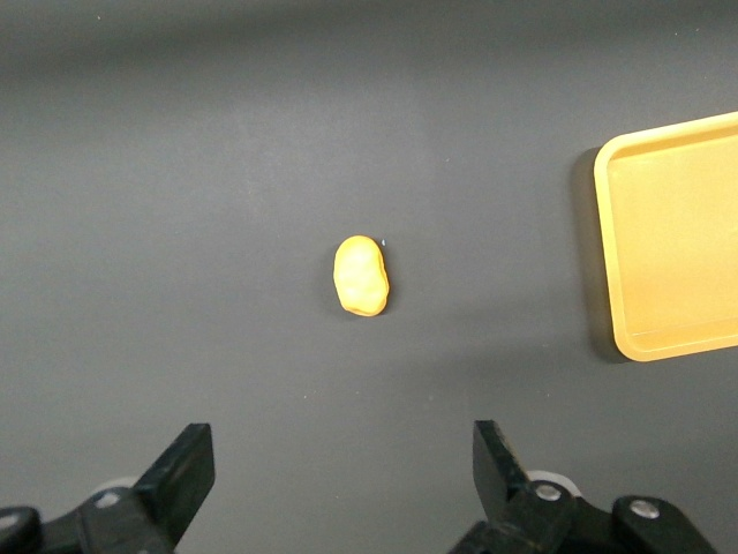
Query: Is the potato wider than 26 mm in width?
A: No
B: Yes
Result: B: Yes
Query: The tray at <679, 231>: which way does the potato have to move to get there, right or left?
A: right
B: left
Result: A: right
